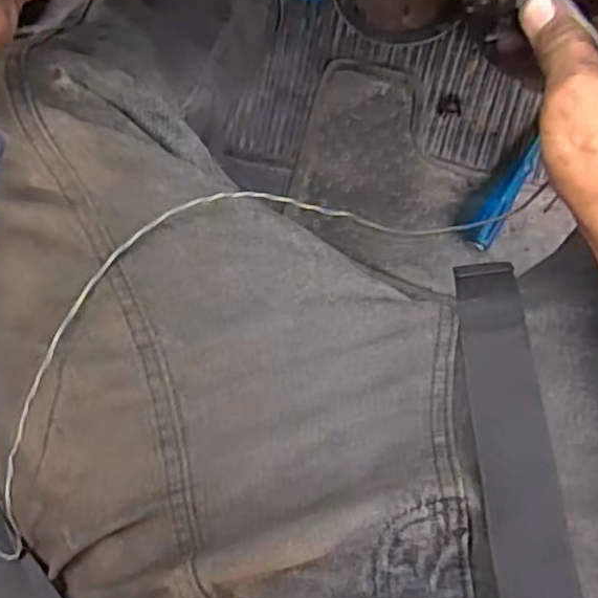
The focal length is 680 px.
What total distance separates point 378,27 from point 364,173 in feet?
0.57

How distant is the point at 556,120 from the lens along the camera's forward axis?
0.31 m

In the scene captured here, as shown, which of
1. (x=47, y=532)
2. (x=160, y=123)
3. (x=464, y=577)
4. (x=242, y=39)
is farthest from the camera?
(x=242, y=39)

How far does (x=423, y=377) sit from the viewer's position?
0.35 meters

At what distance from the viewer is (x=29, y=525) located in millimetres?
350

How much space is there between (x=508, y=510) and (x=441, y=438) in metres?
0.05

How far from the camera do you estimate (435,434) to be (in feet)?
1.09

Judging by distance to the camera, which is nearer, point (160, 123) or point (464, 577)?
point (464, 577)

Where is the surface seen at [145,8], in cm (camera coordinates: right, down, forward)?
(-10.9, -20.0, 48.5)

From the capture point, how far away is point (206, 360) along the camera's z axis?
347 millimetres

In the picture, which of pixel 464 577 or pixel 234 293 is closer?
pixel 464 577

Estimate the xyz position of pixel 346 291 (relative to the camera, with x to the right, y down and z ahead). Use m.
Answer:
(0.024, -0.003, 0.368)

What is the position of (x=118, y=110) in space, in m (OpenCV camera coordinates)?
(-0.102, -0.104, 0.386)

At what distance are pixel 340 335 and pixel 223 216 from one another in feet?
0.30

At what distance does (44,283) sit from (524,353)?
0.24 meters

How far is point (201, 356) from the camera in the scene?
0.35 metres

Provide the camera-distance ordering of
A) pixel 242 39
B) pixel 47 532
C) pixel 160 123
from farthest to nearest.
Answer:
pixel 242 39 → pixel 160 123 → pixel 47 532

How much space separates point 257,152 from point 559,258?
467 millimetres

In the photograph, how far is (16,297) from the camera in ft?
1.18

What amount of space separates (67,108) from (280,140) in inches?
17.30

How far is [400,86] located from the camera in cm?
79.1

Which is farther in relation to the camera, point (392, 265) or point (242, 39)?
point (392, 265)

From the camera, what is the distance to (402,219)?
775 mm
